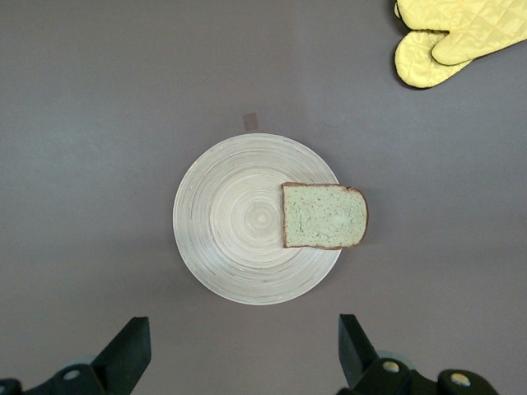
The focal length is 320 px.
Move the jaws to point at the bread at (x=324, y=214): how far each way? Roughly is fine. Spell it out.

Right by four inches, up by zero inches.

Is the robot's tool lined up with the plate at (x=227, y=205), allowing 1.6 inches of error? Reply YES or NO.

NO.

At what distance from the camera does the plate at (x=227, y=205) appear? Roughly is fine. Spell it out.

Twenty-three inches.

Project the fingertip-to-bread at (x=324, y=214) vector onto the approach axis: how long is it? Roughly is fine. Spell it out.

Fifteen inches.

